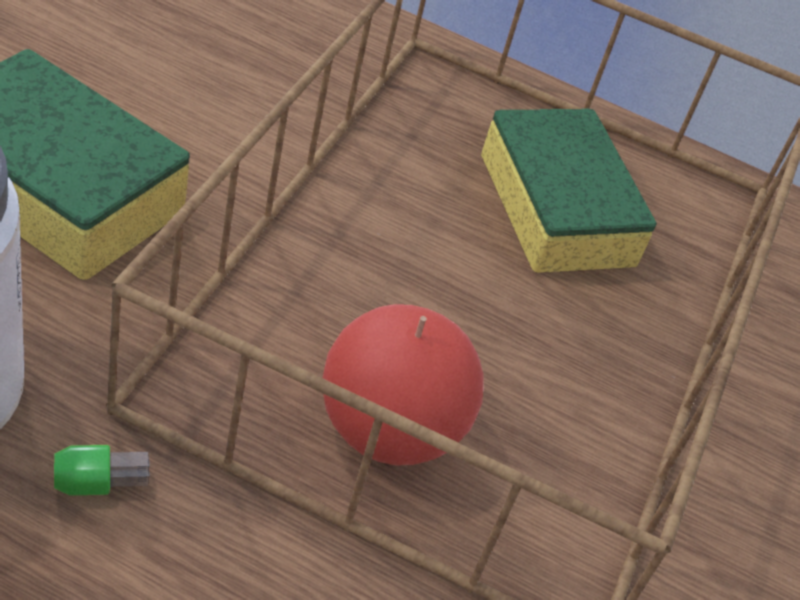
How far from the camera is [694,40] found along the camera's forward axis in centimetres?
66.4

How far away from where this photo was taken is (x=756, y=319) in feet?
2.089

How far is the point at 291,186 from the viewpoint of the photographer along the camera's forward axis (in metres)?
0.628

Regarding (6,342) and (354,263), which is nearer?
(6,342)

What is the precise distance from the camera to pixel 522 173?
631 millimetres

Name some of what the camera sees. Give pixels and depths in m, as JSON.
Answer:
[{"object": "sponge", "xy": [83, 167], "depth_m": 0.561}]

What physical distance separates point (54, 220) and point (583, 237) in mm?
250

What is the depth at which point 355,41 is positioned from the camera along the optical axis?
28.88 inches

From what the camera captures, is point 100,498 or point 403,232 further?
point 403,232

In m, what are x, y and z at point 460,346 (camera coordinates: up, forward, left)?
(-0.019, 0.505, -0.024)

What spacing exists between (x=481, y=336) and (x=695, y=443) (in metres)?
0.147

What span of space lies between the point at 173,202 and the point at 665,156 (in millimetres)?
288

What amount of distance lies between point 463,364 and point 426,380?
0.76 inches

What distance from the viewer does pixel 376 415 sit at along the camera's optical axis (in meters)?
0.449

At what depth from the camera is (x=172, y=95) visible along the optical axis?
26.28 inches

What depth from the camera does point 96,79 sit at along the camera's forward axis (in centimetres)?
66.4

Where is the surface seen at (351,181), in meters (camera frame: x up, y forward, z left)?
(0.061, 0.648, 0.025)

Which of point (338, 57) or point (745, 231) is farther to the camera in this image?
point (338, 57)
